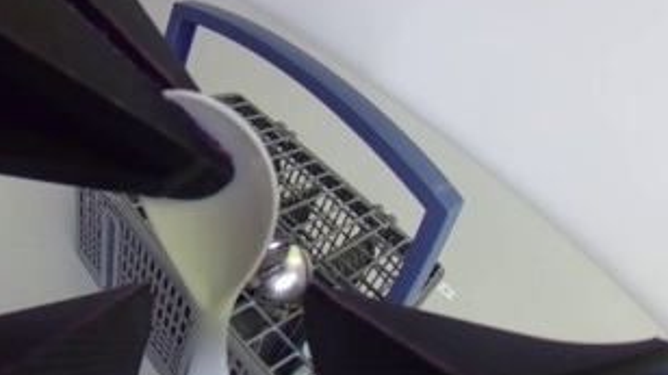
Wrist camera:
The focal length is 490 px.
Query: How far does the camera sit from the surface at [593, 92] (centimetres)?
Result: about 58.2 cm
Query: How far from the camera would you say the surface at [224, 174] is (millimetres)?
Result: about 80 mm
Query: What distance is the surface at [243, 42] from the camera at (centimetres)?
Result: about 25.2 cm
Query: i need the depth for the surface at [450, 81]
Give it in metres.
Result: about 0.713 m
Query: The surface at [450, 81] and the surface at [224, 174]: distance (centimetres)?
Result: about 68.0 cm
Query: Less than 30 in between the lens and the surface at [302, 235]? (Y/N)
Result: Y
